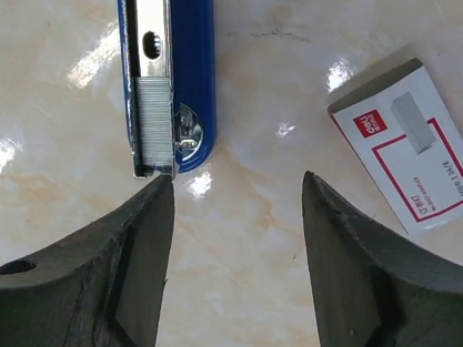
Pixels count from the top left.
Does the white box measure wider than 2 inches across?
1. Yes
2. No
2.
Between the white box at (394, 121) and the red label at (369, 122), how far is it?
0.4 inches
